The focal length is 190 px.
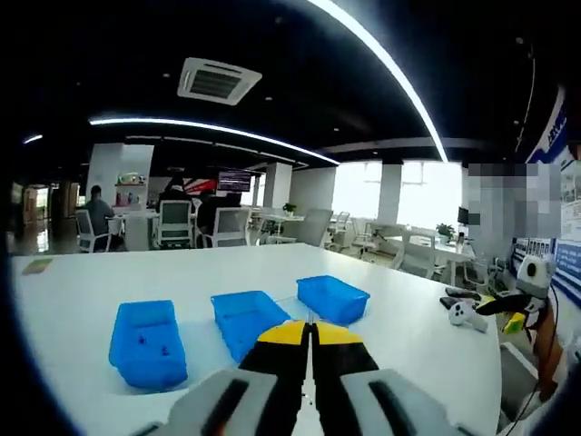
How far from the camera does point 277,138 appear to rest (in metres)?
3.968

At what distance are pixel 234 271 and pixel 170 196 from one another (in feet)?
6.922

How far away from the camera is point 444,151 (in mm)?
2886

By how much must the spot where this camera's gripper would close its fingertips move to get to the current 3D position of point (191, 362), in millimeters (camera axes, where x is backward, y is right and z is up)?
(-93, -180, -153)

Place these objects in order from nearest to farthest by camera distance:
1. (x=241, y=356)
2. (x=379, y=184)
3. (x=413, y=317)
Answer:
(x=241, y=356), (x=413, y=317), (x=379, y=184)

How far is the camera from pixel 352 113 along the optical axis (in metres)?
2.670

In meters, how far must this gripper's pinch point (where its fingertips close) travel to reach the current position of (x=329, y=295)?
0.455

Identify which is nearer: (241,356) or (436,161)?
(241,356)

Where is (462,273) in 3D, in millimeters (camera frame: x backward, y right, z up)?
(-1676, 1891, -450)

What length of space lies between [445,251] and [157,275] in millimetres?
2336

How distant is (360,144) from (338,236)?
2340mm

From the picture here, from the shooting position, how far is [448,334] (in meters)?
0.323

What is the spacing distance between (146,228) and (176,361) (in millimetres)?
2968

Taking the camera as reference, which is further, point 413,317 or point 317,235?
point 317,235

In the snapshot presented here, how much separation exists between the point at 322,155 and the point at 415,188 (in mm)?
2561

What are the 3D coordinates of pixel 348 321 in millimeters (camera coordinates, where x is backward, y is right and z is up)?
(-411, 103, -199)

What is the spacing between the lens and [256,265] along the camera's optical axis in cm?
75.9

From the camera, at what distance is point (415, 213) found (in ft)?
13.590

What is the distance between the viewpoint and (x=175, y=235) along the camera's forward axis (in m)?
2.130

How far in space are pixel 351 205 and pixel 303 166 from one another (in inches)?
74.85

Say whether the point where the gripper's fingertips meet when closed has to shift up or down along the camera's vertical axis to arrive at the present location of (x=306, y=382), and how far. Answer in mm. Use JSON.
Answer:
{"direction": "down", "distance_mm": 170}

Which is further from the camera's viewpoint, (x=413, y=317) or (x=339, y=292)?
(x=339, y=292)

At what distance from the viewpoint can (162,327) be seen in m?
0.271

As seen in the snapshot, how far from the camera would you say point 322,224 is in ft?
5.297

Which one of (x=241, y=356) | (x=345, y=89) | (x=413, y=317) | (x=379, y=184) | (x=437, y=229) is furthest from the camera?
(x=379, y=184)

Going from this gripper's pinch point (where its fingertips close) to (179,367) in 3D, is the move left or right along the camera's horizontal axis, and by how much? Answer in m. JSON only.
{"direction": "left", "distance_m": 0.170}

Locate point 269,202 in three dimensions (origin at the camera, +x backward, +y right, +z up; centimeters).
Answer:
(-529.8, -99.4, 96.1)
